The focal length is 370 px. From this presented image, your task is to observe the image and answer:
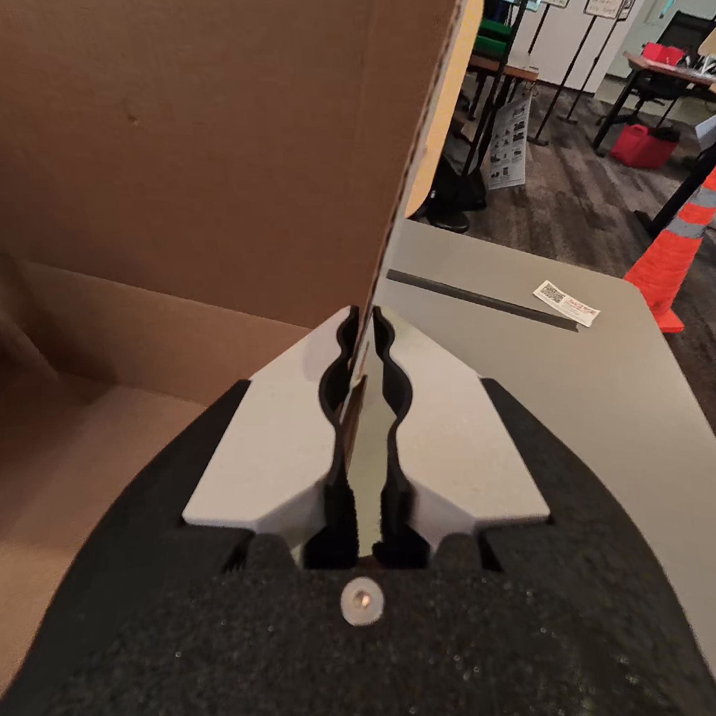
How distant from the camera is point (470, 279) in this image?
0.53 metres

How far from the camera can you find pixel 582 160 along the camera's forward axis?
125.15 inches

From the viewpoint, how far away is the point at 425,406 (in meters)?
0.09

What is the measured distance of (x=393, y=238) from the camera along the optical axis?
127 mm

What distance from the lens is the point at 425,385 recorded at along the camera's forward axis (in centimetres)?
9.3

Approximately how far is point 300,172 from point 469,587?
163 mm

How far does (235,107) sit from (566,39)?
20.883 ft

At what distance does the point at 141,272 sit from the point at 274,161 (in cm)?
13.4

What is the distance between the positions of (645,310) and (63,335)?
72.3 centimetres

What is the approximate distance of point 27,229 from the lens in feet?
0.75

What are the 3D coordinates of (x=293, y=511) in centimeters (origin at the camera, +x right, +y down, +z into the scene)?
(-1.1, 2.7, 6.8)

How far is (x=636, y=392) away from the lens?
429 mm

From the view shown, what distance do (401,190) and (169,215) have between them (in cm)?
15.2

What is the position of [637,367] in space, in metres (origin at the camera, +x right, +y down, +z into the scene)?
(0.359, 0.010, 0.461)

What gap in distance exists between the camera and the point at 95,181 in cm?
19.2

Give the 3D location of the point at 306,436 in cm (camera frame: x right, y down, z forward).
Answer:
(-1.1, 1.6, 8.0)

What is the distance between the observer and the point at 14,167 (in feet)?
0.64
